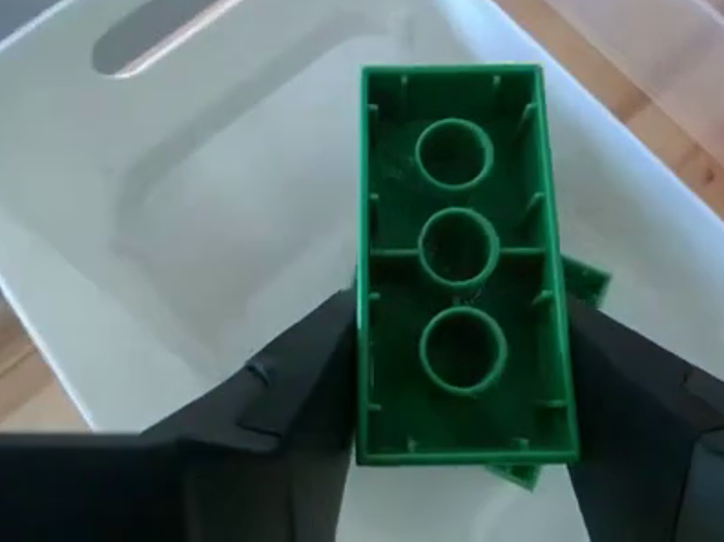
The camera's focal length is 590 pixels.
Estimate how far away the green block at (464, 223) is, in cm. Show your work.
True size ≈ 6.2 cm
Endpoints: (463, 67), (467, 463)
Size in pixels = √((467 − 463)² + (463 − 67)²) = 396 px
Depth = focal length × true size / size in pixels = 590 × 6.2 / 396 = 9.2 cm
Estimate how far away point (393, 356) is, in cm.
9.4
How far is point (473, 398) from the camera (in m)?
0.092
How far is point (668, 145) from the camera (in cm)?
21.3
